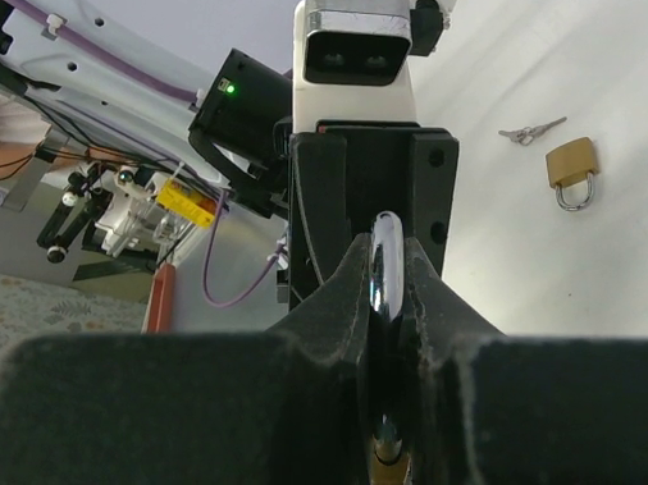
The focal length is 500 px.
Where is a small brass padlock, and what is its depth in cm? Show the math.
Position in the image: (573, 161)
Edges: (550, 181), (599, 170)
Size in the image = sqrt((599 - 550)^2 + (181 - 170)^2) = 50 px
Real size: about 3.6 cm
Depth = focal length * real size / size in the image = 500 * 3.6 / 50 = 36.0 cm
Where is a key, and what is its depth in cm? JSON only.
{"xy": [524, 136], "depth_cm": 45.4}
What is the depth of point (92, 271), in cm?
247.4
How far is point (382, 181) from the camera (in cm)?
23.2
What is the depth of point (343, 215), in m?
0.21
